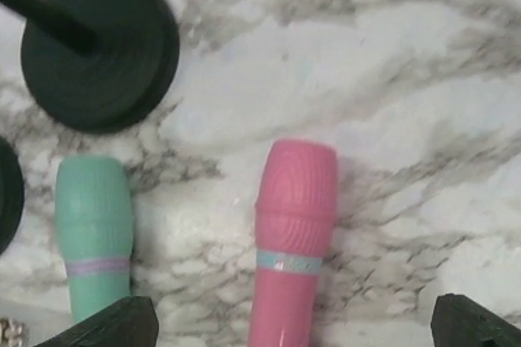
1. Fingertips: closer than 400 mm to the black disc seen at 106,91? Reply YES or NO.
YES
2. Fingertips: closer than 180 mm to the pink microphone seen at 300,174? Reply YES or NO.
YES
